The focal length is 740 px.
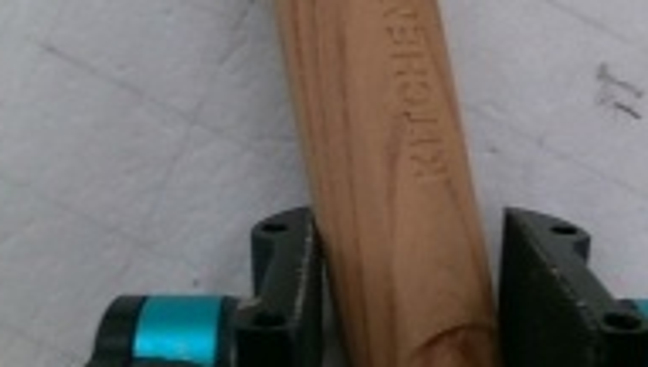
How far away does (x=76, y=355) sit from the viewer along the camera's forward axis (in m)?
0.11

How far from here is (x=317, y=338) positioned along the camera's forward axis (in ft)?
0.28

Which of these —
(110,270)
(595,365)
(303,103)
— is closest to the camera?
(595,365)

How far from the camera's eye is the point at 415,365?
0.08m

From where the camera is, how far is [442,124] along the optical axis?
0.08 metres

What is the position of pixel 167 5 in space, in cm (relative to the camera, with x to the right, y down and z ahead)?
(-2.3, -2.6, 10.9)

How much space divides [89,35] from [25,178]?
23mm

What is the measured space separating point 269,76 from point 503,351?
0.05 metres

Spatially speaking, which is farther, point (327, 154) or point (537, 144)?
point (537, 144)

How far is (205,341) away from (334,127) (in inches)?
1.06

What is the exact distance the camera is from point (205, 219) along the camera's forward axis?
4.27 inches

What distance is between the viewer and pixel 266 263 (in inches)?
3.40

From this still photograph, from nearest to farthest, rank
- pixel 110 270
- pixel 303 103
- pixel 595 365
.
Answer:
pixel 595 365, pixel 303 103, pixel 110 270

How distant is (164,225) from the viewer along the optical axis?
0.355 ft

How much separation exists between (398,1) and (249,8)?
0.113ft

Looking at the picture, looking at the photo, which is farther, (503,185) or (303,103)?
(503,185)

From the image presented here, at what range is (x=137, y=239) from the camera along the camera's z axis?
0.11 m

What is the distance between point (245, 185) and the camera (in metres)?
0.11

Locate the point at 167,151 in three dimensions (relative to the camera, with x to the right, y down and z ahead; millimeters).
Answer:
(-23, -5, 109)

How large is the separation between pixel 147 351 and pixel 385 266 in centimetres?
2.6

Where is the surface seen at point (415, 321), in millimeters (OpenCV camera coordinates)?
(10, 15, 78)

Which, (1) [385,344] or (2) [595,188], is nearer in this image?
(1) [385,344]

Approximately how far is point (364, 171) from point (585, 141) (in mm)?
46
